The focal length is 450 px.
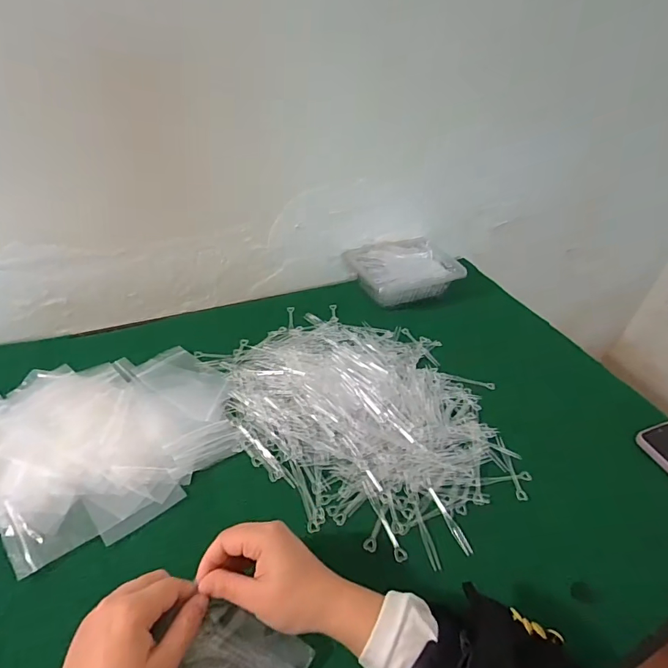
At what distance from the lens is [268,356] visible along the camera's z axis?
0.614 metres

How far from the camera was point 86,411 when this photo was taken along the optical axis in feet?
1.641

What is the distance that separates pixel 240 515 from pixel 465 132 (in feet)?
2.281

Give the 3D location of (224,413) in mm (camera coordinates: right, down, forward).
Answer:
(-133, 97, 541)

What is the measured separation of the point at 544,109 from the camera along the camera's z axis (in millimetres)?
679

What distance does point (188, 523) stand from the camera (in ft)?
1.453

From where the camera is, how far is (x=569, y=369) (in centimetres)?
60.1

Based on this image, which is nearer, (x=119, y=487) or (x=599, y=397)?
(x=119, y=487)

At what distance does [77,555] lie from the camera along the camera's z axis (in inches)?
16.00

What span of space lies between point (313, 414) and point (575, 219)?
820mm

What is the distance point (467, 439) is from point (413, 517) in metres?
0.128

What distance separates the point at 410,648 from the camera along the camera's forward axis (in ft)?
1.053

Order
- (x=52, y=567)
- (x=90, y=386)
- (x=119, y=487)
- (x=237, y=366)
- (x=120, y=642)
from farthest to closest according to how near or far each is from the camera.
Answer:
(x=237, y=366), (x=90, y=386), (x=119, y=487), (x=52, y=567), (x=120, y=642)

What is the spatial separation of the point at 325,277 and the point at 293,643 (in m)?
0.531

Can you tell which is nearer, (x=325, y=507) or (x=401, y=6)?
(x=325, y=507)

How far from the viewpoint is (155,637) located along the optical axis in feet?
1.046

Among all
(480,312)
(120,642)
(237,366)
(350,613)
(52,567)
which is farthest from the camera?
(480,312)

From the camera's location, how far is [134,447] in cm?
48.5

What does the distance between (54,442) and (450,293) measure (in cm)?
60.6

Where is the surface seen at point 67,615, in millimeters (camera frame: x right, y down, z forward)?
(-221, 233, 370)

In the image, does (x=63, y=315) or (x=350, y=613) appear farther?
(x=63, y=315)

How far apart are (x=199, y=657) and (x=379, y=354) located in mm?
388

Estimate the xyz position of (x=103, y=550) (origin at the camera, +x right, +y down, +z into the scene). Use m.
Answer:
(-0.213, 0.201, 0.412)
